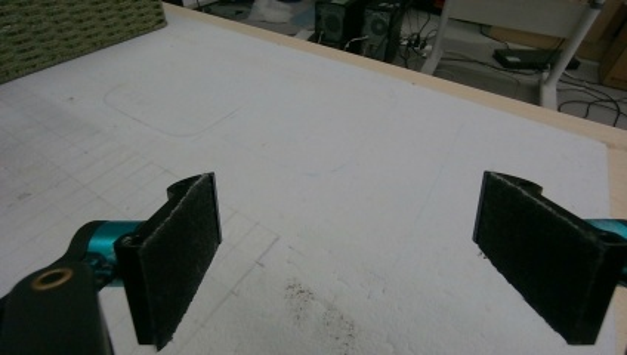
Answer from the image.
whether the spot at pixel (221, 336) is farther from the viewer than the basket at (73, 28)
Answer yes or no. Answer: No
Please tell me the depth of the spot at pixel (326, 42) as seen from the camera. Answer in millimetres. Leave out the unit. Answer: 1672
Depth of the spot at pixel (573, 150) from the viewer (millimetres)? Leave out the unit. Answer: 295
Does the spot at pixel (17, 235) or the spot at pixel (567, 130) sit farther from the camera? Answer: spot at pixel (567, 130)
